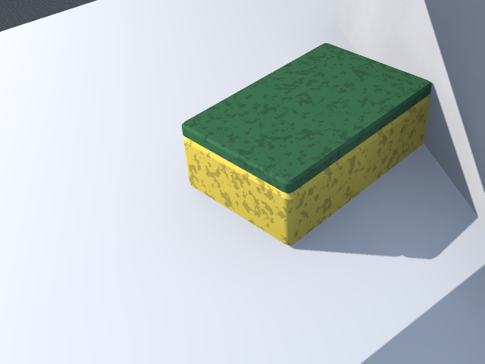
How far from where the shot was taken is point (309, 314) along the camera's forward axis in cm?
23.2

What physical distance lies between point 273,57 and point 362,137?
13.3 centimetres

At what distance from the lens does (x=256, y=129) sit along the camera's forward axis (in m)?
0.27

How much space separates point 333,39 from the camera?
0.39 meters

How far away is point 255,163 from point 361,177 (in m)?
0.05

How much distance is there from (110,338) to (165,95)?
0.16m

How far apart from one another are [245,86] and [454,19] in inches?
5.02

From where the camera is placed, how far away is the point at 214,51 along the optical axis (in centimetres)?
38.9

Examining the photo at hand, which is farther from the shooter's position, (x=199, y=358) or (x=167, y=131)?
(x=167, y=131)

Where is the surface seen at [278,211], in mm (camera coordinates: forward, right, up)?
(250, 13, -11)

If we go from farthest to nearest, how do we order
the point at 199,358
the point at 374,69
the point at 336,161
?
1. the point at 374,69
2. the point at 336,161
3. the point at 199,358

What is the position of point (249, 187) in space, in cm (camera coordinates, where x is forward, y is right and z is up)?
(25.6, 0.3, -0.2)

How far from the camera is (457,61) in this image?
0.26 meters

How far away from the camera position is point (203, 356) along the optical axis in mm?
221

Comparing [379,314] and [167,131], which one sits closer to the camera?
[379,314]

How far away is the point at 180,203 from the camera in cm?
28.3

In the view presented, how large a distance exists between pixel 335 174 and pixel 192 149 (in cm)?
5.9

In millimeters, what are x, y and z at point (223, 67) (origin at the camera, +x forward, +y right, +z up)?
(373, -10, 63)

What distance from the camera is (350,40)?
386mm

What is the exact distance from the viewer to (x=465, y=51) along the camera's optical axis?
25.3 cm

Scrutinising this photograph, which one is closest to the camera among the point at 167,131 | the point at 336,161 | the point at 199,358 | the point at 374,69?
the point at 199,358
